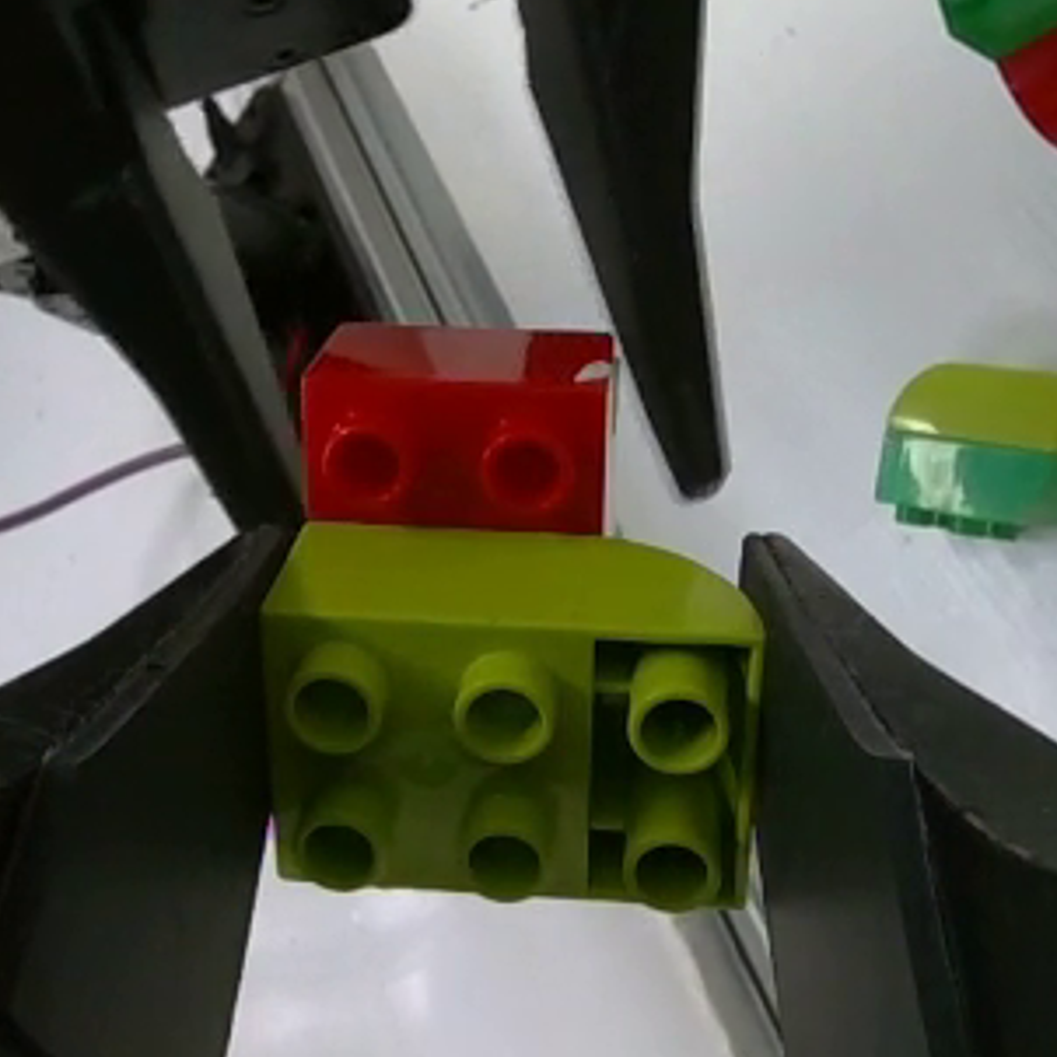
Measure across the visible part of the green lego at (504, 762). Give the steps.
Real size ≈ 3.5 cm
Opposite edges: (496, 898), (518, 534)
Size in the image = √((518 - 496)² + (898 - 534)²) = 365 px
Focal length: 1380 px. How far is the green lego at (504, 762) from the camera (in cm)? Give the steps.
Depth = focal length · real size / size in the image = 1380 · 3.5 / 365 = 13.2 cm
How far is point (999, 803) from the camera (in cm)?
7.6
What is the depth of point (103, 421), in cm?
75.3
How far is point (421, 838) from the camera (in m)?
0.133
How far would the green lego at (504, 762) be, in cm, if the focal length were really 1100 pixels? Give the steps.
Depth = focal length · real size / size in the image = 1100 · 3.5 / 365 = 10.5 cm
